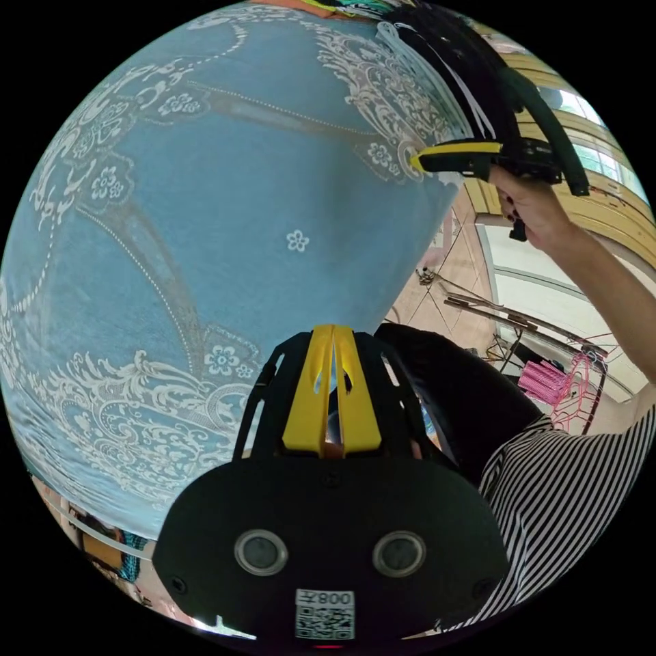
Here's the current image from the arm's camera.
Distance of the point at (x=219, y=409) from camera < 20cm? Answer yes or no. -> no
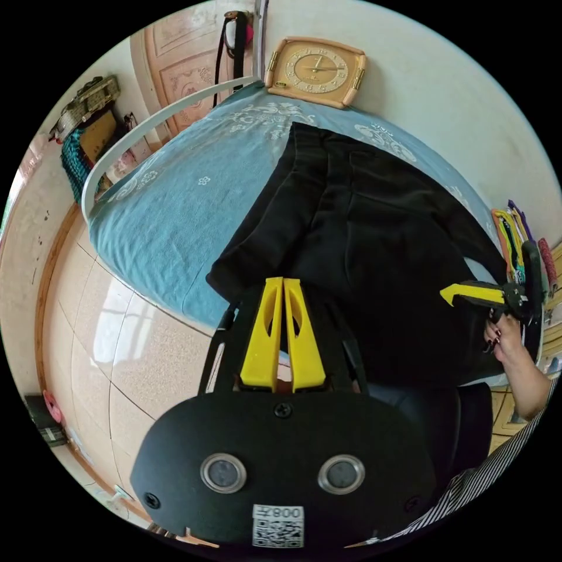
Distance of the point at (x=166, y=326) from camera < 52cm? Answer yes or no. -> no
